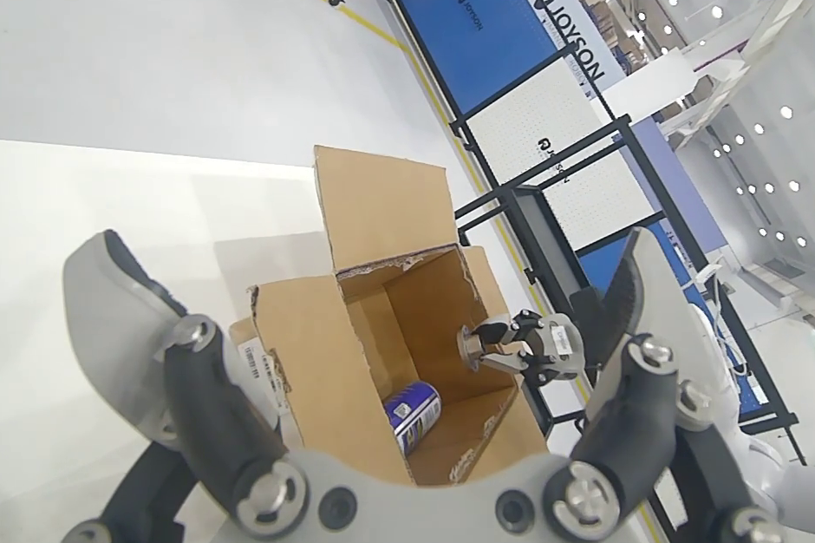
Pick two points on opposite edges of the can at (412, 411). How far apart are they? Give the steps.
Physical size ≈ 5.9 cm
Edges: (399, 392), (426, 432)
Size in pixels = √((426 - 399)² + (432 - 392)²) = 48 px
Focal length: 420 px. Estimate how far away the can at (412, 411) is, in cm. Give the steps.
Depth = focal length · physical size / size in pixels = 420 · 5.9 / 48 = 51.6 cm
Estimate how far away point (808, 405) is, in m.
4.337
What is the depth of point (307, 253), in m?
0.599
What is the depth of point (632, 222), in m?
3.002
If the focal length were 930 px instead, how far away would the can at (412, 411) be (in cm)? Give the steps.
Depth = focal length · physical size / size in pixels = 930 · 5.9 / 48 = 114.3 cm
